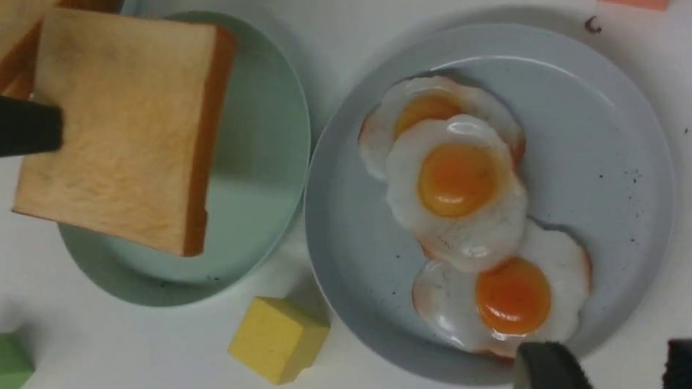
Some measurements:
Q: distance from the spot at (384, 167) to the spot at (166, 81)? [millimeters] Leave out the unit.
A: 123
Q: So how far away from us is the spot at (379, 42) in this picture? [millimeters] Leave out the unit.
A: 397
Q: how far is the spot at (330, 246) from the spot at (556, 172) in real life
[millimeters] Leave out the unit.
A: 127
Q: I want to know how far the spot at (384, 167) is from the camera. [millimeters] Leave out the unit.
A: 368
